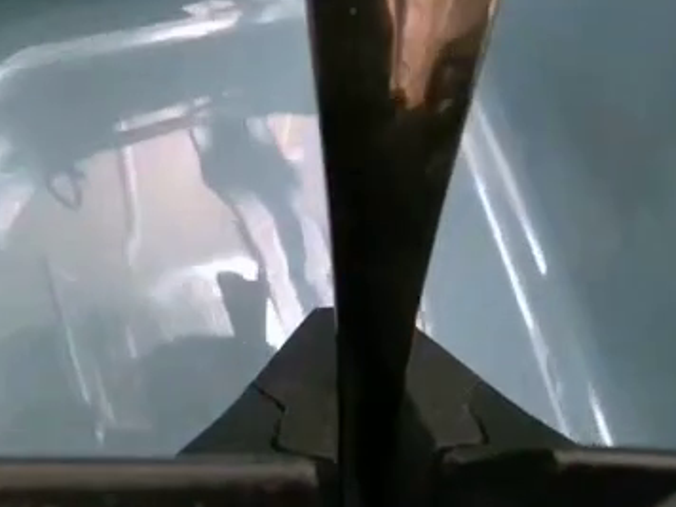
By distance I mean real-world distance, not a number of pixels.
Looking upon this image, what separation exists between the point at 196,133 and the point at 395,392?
0.369 ft

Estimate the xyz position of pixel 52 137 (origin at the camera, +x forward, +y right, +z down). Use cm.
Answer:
(15.2, -7.4, -3.0)

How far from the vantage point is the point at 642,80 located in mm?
139

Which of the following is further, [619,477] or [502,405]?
[502,405]

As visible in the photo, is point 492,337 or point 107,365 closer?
point 107,365

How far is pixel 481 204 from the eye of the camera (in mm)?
179

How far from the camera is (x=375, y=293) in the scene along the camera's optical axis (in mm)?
61

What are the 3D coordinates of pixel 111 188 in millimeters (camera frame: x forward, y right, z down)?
(155, -59, -17)

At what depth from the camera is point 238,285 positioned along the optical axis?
0.158 m

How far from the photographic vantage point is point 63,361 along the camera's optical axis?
14.5 cm

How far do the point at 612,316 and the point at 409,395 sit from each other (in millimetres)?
110

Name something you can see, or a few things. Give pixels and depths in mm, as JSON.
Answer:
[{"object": "dark metal spoon", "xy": [397, 114], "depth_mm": 51}]

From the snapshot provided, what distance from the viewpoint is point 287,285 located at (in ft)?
0.526

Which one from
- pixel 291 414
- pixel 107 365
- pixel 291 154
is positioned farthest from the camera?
pixel 291 154

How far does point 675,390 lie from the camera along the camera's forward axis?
15.4 centimetres

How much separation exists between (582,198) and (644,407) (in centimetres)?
5.5

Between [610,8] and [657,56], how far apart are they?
1.6cm

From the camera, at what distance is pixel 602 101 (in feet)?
0.492
